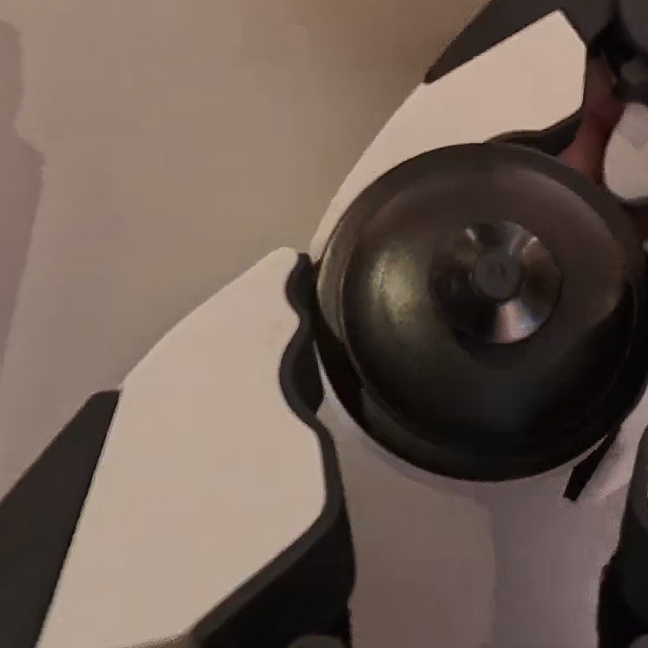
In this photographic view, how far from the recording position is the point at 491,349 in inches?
4.34

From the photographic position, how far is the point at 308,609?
7.5 cm

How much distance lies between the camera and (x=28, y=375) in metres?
0.358

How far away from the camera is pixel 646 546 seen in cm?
6.5

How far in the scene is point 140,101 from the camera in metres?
0.372
